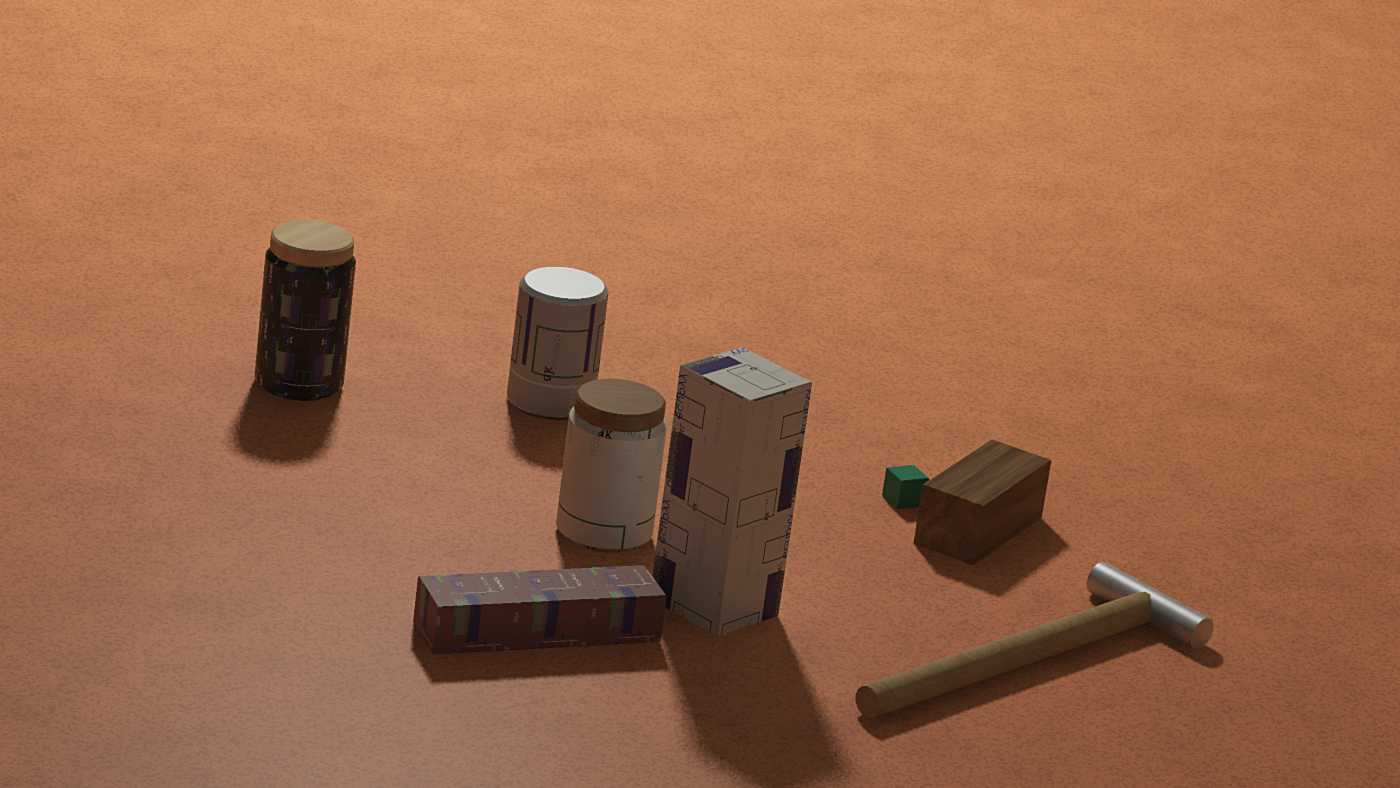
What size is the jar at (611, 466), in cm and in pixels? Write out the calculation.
Real span ~ 13.5 cm
Opposite edges: (601, 551), (623, 380)
Apparent span = sqrt((623 - 601)**2 + (551 - 380)**2) = 172 px
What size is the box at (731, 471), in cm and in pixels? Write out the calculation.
Real span ~ 21.5 cm
Opposite edges: (709, 632), (749, 351)
Apparent span = sqrt((749 - 709)**2 + (632 - 351)**2) = 284 px
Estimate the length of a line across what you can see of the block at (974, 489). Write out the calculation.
Real span ~ 7.5 cm
Opposite edges: (955, 463), (1009, 539)
Apparent span = sqrt((1009 - 955)**2 + (539 - 463)**2) = 93 px
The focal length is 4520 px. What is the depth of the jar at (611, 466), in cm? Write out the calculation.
Depth = focal length * real span / apparent span = 4520 * 13.5 / 172 = 354.8 cm
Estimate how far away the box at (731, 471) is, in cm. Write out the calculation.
Depth = focal length * real span / apparent span = 4520 * 21.5 / 284 = 342.2 cm
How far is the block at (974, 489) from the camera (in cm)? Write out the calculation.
Depth = focal length * real span / apparent span = 4520 * 7.5 / 93 = 364.5 cm
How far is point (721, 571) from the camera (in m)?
3.409
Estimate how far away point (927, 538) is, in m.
3.614
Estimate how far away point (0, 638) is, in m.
3.285
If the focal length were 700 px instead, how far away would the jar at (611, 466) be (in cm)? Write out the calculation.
Depth = focal length * real span / apparent span = 700 * 13.5 / 172 = 54.9 cm
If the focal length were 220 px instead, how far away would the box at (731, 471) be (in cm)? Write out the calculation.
Depth = focal length * real span / apparent span = 220 * 21.5 / 284 = 16.7 cm
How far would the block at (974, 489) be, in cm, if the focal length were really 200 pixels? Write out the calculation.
Depth = focal length * real span / apparent span = 200 * 7.5 / 93 = 16.1 cm
